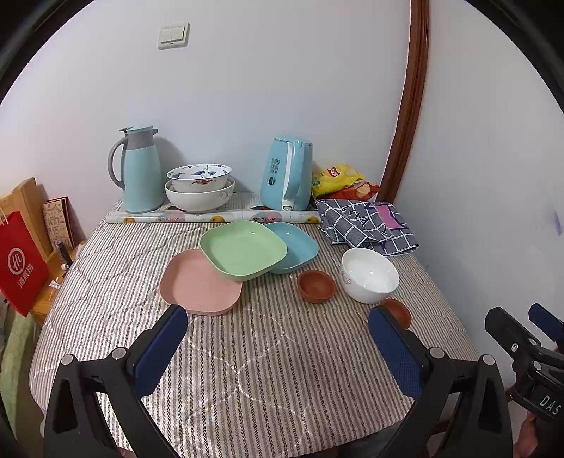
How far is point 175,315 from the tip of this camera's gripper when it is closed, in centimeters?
6.2

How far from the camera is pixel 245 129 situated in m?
0.585

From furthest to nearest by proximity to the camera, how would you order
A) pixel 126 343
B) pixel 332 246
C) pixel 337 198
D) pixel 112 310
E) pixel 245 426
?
1. pixel 337 198
2. pixel 332 246
3. pixel 112 310
4. pixel 126 343
5. pixel 245 426

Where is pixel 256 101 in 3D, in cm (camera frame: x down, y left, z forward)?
(-42.6, 6.7, 54.0)

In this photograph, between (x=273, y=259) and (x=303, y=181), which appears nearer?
(x=273, y=259)

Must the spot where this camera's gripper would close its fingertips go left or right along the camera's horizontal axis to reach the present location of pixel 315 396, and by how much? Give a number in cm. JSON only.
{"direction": "right", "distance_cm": 5.1}

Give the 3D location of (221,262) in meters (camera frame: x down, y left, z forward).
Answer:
(0.032, 0.104, 0.382)

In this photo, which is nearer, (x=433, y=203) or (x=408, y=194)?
(x=433, y=203)

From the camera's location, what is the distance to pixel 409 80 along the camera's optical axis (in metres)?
0.503

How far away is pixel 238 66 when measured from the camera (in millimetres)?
461

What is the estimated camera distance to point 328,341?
314mm

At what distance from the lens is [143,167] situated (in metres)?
0.465

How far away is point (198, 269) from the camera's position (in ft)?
1.281

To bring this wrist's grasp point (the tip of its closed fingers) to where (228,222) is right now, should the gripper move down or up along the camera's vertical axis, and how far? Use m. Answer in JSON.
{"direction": "up", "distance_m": 0.092}

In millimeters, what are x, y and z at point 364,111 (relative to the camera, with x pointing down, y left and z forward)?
(-462, -296, 602)

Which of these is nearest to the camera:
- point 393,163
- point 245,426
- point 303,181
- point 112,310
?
point 245,426

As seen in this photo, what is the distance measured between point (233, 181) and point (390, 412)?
0.638 metres

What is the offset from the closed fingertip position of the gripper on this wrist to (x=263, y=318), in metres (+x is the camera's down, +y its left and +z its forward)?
(0.085, 0.025, 0.210)

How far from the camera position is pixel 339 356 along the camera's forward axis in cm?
29.6

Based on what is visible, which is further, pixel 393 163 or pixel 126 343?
pixel 393 163

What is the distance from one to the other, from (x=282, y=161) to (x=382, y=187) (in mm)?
480

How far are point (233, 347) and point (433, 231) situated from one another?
0.678 meters

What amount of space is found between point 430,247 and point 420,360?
707 millimetres

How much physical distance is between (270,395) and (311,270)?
0.775 ft

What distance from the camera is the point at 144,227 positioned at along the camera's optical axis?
0.483 metres

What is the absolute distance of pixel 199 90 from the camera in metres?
0.482

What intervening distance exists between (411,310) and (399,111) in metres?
0.700
